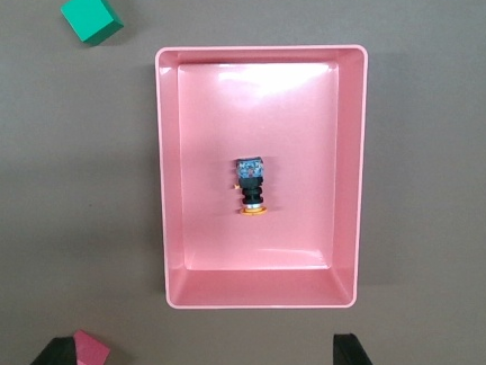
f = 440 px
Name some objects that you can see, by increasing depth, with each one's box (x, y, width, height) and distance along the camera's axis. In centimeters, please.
1. small toy figure: [235, 157, 32, 58], 58.4 cm
2. pink plastic tray: [156, 45, 211, 264], 59.8 cm

